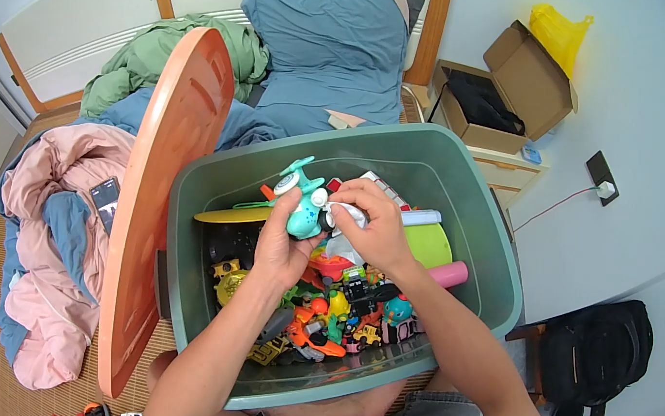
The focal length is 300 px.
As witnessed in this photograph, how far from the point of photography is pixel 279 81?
743 millimetres

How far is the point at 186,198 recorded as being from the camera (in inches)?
16.79

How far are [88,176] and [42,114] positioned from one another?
914 millimetres

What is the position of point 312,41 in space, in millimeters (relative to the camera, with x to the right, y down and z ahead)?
(-37, -426, 677)

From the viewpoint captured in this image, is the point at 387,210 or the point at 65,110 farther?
the point at 65,110

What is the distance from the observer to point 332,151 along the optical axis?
22.63 inches

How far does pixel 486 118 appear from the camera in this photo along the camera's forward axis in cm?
76.4

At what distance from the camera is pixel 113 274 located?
0.752 ft

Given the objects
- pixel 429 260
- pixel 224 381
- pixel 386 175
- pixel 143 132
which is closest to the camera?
pixel 143 132

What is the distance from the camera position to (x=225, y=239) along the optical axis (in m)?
0.46

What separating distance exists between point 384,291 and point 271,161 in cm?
31.1

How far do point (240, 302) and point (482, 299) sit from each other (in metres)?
0.40

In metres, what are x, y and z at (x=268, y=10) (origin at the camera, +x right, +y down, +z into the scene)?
(-0.142, -0.507, 0.629)

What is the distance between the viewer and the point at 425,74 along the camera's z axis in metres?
0.87

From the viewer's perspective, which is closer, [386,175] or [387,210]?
[387,210]

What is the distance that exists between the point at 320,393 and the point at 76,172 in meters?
0.68

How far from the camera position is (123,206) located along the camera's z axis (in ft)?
0.75

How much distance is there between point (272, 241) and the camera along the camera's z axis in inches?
13.06

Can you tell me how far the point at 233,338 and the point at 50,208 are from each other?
0.52 metres

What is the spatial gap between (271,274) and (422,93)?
804mm

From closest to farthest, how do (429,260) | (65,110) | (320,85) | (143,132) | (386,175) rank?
(143,132) < (429,260) < (386,175) < (320,85) < (65,110)

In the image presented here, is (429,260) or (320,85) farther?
(320,85)

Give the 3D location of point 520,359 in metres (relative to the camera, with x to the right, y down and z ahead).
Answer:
(0.701, 0.509, 0.815)
